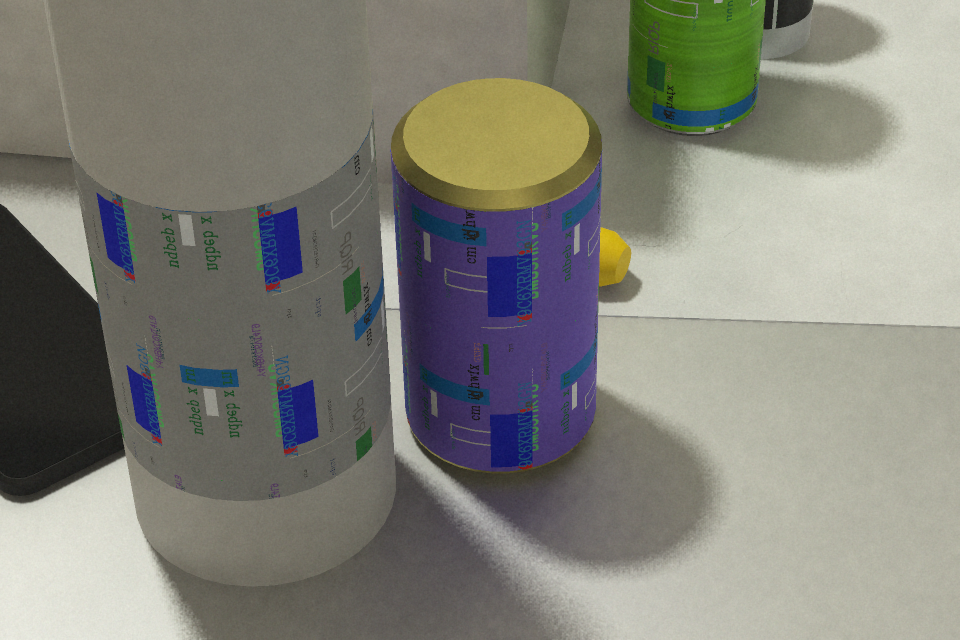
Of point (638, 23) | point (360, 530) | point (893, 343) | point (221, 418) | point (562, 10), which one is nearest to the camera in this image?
point (221, 418)

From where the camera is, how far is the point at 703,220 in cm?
82.9

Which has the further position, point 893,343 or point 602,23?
point 602,23

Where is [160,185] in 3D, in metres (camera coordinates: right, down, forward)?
(-0.087, -0.037, 0.588)

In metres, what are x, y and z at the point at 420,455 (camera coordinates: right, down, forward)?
(-0.020, 0.046, 0.738)

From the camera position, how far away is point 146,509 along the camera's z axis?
0.697 m

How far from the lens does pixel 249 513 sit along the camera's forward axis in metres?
0.673

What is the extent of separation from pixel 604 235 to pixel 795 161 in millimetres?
108

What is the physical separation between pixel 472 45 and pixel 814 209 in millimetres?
148

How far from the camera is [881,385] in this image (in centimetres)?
76.0

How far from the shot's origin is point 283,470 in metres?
0.662

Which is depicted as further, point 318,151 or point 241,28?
point 318,151

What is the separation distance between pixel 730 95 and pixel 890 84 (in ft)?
0.265

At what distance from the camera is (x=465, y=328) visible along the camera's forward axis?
2.245ft

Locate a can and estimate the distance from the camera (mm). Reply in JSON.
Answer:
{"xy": [498, 272], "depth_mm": 666}

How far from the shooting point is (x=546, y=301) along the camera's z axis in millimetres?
679

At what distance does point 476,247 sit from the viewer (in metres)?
0.661

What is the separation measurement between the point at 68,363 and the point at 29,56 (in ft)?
0.459
